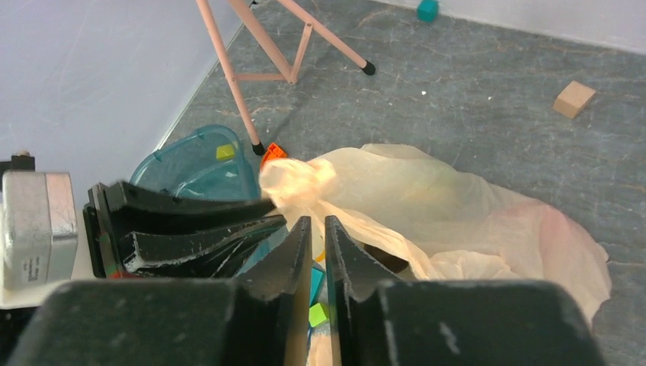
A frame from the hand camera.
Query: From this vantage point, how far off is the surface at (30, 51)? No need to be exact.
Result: 55 centimeters
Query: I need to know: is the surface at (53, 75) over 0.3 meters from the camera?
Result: yes
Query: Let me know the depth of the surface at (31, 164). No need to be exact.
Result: 15 centimeters
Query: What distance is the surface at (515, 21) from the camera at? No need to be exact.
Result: 50 centimeters
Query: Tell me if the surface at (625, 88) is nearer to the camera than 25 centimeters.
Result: no
